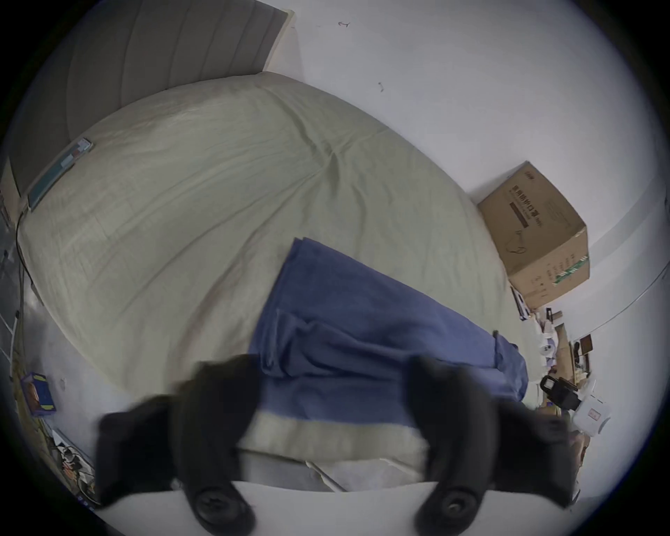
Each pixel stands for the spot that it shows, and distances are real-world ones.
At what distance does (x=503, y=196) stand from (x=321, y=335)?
4.385 ft

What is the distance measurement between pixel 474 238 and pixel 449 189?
0.932 ft

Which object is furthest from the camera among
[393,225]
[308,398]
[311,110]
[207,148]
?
[311,110]

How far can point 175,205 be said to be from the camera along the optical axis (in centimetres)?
16.7

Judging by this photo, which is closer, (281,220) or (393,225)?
(281,220)

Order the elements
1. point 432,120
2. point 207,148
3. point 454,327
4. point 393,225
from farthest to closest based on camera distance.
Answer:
1. point 432,120
2. point 393,225
3. point 454,327
4. point 207,148

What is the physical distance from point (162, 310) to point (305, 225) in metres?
0.182

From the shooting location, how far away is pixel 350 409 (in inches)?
6.07

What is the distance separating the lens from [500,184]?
0.900m

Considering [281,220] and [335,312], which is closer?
[335,312]

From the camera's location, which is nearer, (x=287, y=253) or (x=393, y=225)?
(x=287, y=253)

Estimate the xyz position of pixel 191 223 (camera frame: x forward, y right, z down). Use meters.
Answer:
(0.170, -0.151, -0.048)

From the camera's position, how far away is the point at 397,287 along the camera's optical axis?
256 mm

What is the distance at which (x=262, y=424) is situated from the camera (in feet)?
0.394

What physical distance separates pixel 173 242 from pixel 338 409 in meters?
0.223

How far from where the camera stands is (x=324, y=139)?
0.392m

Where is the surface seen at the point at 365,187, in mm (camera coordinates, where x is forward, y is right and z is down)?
(356, 57, -156)

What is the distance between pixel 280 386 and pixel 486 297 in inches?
21.18

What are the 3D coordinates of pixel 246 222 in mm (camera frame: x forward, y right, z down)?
(203, -99, -52)

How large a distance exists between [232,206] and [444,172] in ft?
3.708

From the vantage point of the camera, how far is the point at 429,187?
0.579 metres

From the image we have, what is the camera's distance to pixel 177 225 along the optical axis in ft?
0.525

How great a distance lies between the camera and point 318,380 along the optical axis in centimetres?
15.6
